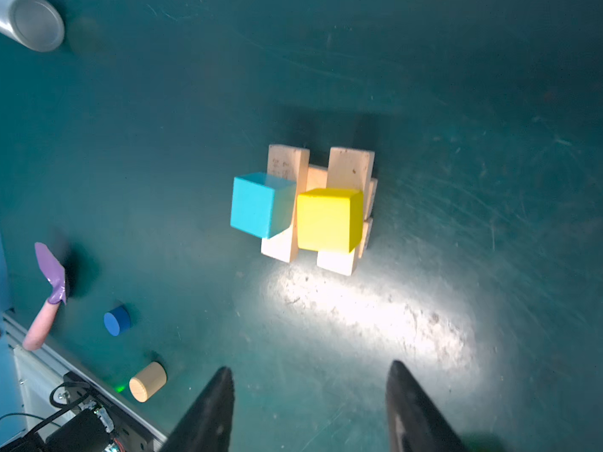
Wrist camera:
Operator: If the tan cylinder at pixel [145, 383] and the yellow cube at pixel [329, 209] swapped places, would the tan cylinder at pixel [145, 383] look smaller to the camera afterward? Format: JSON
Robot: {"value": "no"}
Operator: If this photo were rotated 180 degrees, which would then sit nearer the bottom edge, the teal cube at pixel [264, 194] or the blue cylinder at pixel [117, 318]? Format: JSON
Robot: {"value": "the teal cube"}
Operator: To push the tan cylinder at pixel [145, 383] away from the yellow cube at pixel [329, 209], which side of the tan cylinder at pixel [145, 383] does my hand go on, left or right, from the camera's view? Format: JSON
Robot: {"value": "right"}
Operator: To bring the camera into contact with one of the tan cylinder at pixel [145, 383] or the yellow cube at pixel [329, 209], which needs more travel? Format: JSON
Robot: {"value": "the tan cylinder"}
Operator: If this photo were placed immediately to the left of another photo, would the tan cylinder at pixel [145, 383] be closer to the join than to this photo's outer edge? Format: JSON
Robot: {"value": "no"}
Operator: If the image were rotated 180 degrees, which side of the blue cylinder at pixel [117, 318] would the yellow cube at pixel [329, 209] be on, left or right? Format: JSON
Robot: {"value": "left"}
